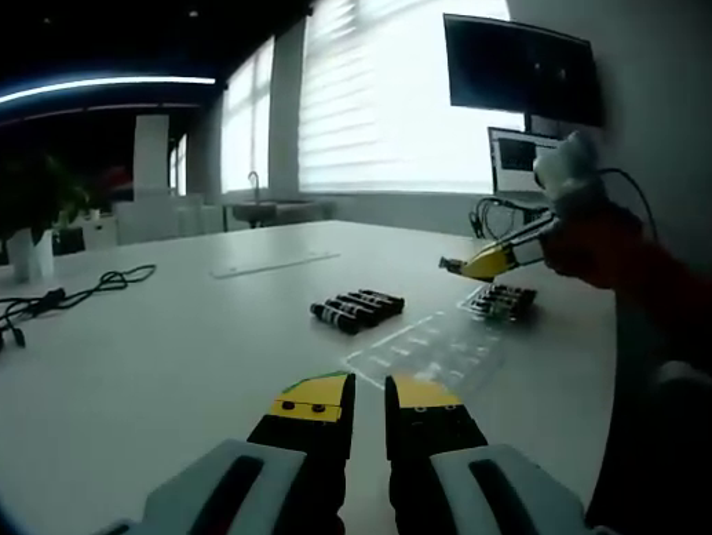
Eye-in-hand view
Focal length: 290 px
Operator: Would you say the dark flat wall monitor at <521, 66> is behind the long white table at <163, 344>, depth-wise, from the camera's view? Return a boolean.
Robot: True
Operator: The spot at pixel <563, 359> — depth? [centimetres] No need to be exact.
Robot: 21 centimetres.
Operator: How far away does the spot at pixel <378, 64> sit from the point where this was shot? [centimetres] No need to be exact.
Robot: 151 centimetres.
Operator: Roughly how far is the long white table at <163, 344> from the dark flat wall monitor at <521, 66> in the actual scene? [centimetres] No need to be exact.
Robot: 115 centimetres.
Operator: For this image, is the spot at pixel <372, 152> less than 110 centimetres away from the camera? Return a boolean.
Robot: False
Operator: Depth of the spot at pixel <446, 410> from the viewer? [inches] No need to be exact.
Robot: 3 inches.
